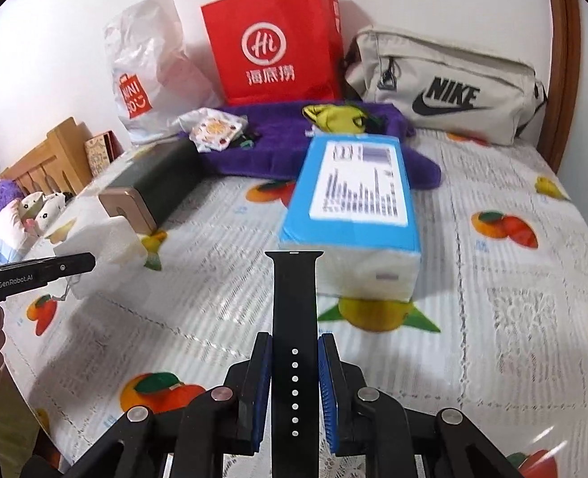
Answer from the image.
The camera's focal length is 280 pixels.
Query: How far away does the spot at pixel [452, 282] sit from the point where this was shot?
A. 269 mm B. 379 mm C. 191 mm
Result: C
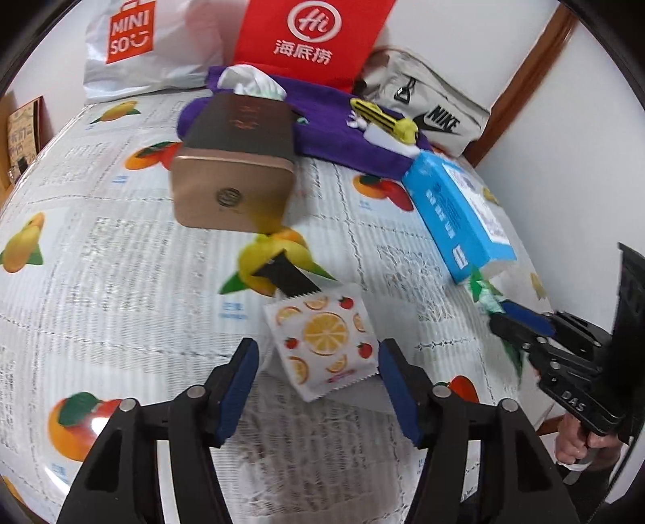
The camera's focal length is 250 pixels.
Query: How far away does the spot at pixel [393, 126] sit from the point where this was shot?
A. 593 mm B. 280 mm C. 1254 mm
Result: B
